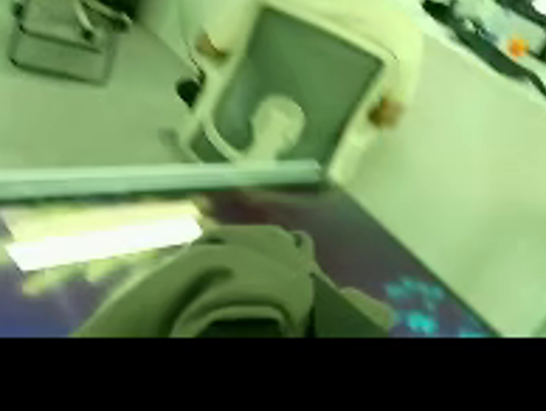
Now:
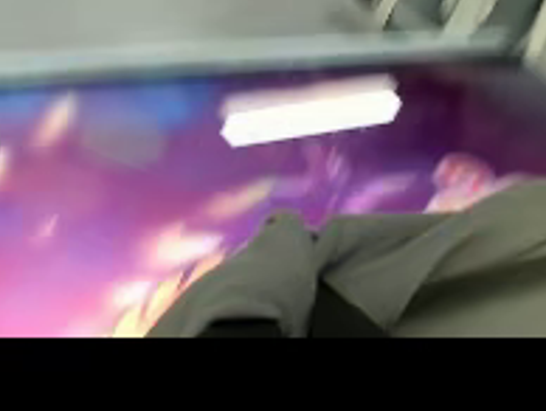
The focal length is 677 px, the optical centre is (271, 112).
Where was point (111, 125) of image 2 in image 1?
out of view
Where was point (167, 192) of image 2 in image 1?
out of view
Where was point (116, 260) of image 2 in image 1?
out of view
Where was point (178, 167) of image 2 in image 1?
out of view
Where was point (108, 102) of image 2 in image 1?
out of view
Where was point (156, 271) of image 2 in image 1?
out of view
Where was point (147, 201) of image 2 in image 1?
out of view
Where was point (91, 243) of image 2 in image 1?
out of view
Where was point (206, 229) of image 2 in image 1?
out of view
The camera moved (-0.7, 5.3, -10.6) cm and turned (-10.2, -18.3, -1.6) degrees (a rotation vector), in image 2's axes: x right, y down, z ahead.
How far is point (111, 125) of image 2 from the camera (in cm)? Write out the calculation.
In image 1: out of view, so can't triangulate
Depth ≈ 86.6 cm
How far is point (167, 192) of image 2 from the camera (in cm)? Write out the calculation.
In image 1: out of view, so can't triangulate
Depth ≈ 81.1 cm
